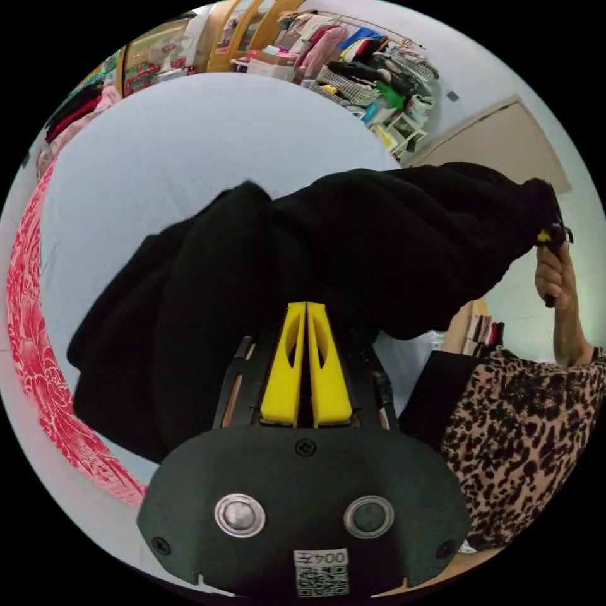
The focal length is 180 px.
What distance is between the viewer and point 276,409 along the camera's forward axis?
0.063 meters

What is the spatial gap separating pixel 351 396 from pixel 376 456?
29mm

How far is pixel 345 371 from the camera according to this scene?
0.258 feet

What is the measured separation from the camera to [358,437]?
0.155 ft

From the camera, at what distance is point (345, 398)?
0.224ft

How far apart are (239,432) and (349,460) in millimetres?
36

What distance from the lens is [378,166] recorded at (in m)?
0.348

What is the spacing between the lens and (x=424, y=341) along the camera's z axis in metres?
0.315

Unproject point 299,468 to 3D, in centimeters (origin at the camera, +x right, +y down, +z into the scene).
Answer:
(-0.2, 4.6, 4.0)

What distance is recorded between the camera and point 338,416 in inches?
2.42

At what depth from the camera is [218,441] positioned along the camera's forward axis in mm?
44

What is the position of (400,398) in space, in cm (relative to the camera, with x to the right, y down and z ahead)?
(16.7, 15.9, 27.0)

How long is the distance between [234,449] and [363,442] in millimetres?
41

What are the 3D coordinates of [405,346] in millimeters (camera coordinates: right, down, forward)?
(174, 66, 283)

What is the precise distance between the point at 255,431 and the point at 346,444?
0.029 metres

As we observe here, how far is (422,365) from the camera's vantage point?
0.307 metres
